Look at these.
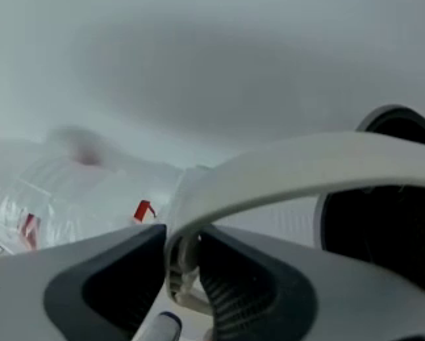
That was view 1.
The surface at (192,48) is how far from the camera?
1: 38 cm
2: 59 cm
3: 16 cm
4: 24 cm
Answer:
4
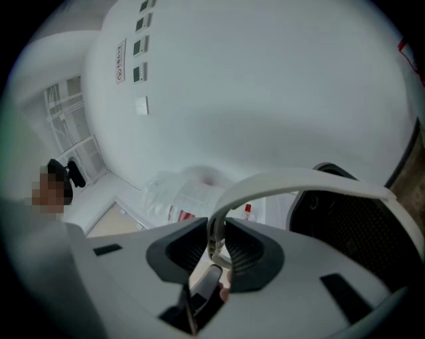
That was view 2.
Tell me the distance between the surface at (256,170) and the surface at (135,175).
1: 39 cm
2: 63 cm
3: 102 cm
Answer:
3
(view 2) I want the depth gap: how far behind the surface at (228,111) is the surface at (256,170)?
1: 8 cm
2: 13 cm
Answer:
1
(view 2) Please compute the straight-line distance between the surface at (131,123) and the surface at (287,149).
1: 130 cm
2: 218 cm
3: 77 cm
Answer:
3
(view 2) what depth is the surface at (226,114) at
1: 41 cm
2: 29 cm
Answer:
2
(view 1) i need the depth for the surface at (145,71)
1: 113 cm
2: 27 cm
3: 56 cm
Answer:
2
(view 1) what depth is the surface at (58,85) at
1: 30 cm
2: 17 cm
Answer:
1
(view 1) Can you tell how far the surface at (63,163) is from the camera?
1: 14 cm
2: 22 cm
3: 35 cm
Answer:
3
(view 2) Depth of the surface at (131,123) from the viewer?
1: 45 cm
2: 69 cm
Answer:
1
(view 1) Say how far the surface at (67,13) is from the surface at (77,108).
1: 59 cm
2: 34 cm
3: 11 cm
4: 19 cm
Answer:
4
